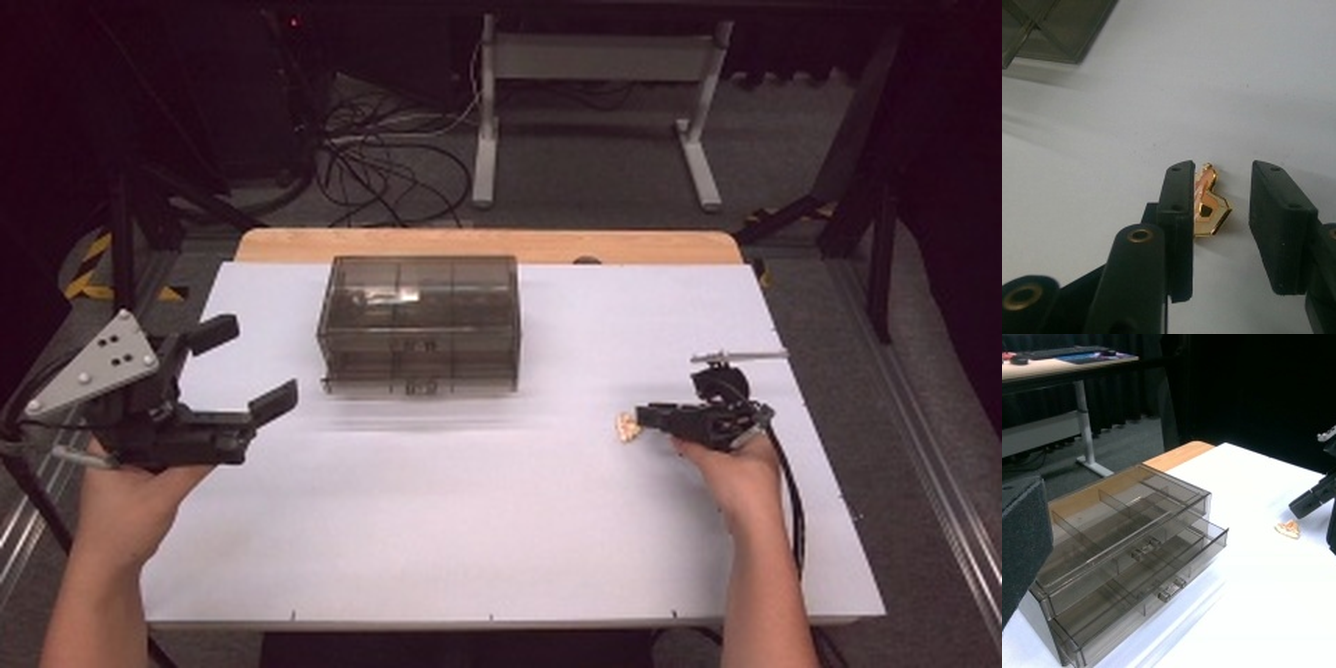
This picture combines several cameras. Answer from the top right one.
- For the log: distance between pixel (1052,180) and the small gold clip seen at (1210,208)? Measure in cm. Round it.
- 11 centimeters
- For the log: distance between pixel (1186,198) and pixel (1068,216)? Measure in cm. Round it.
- 11 centimeters
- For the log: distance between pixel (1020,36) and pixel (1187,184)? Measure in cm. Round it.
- 16 centimeters
